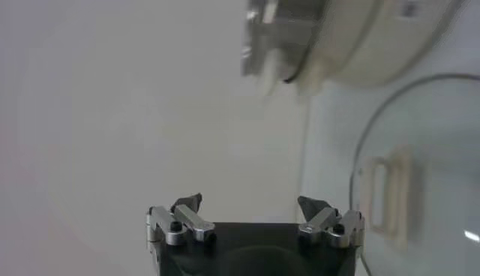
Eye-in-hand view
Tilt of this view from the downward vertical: 84°
